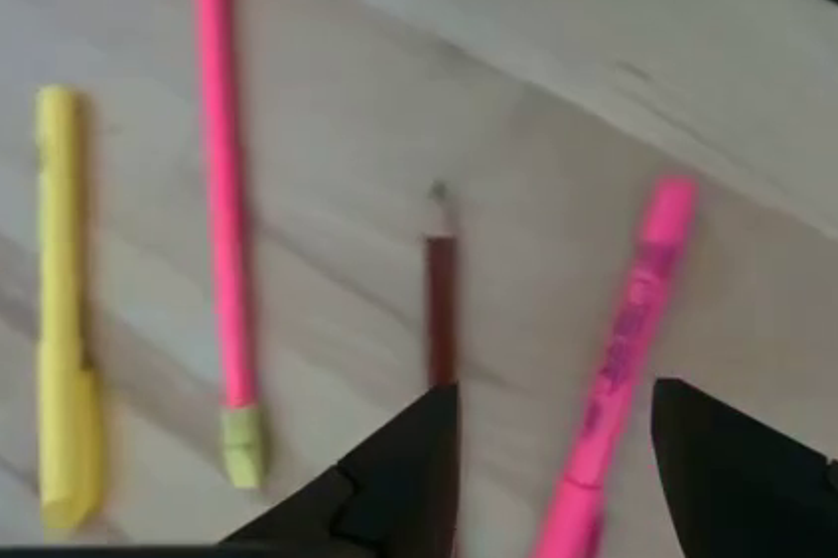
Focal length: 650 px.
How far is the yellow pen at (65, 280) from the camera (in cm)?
18.7
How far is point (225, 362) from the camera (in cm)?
16.9
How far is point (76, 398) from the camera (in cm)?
18.4
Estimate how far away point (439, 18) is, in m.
0.147
